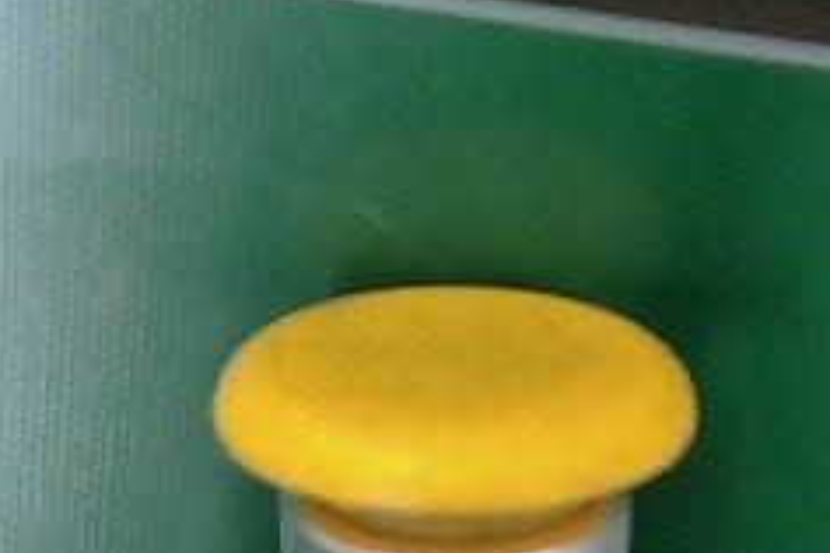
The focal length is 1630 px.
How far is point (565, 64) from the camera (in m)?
0.144
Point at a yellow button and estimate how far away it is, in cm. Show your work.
Location: (446, 411)
Opposite edges: (215, 411), (695, 411)
Apparent span = 695 - 215 = 480 px
Actual span ≈ 4.2 cm
Distance from the camera = focal length · actual span / apparent span = 1630 · 4.2 / 480 = 14.3 cm
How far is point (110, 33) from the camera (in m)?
0.146
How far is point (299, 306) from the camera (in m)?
0.153
